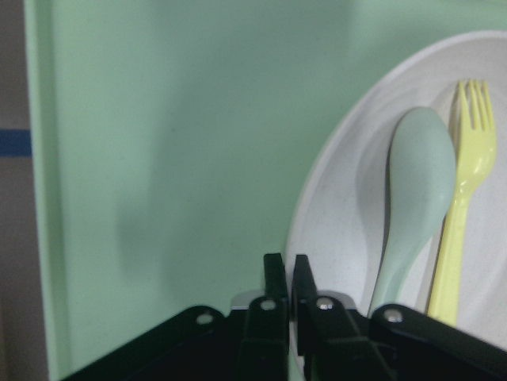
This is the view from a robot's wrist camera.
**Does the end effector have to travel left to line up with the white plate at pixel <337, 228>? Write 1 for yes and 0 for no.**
0

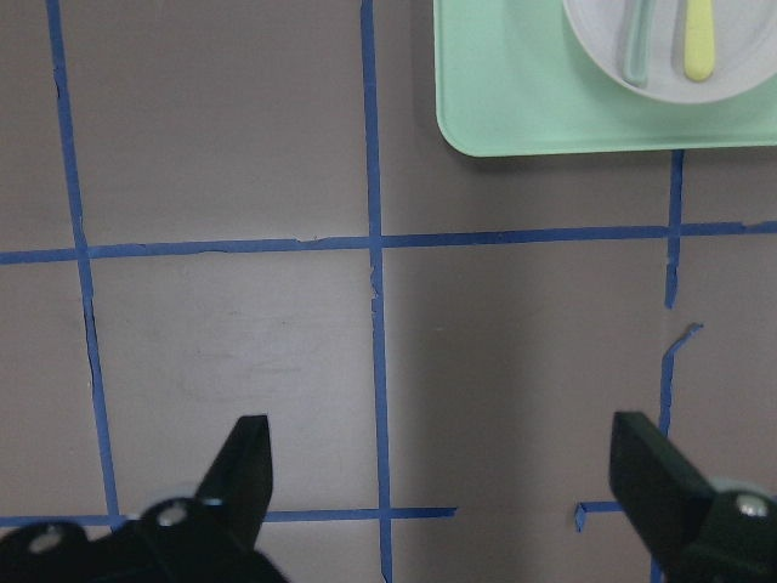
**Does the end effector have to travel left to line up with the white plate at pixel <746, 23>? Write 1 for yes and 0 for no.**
0

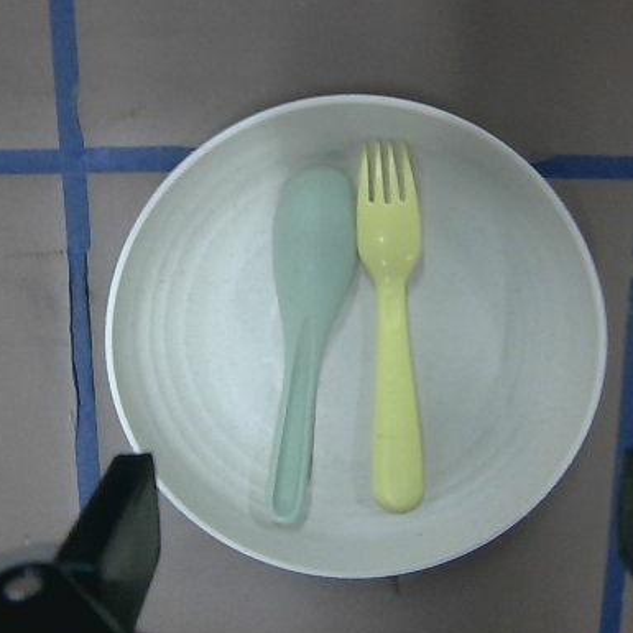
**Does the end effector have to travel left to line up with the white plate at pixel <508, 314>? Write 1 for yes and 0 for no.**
0

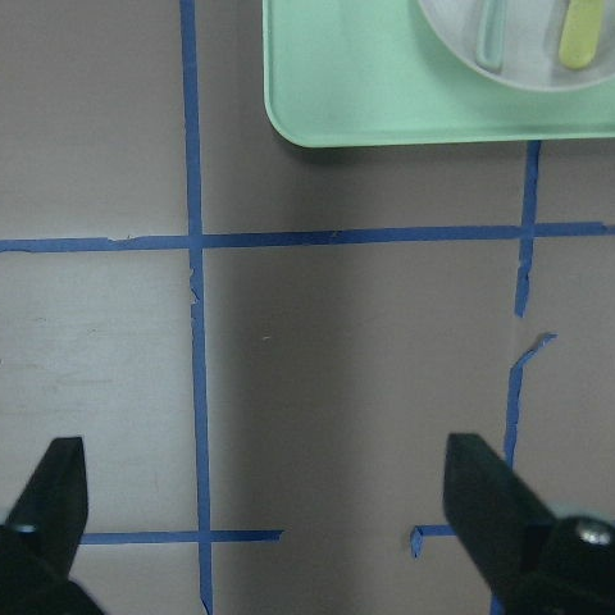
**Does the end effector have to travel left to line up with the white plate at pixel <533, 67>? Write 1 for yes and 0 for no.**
0

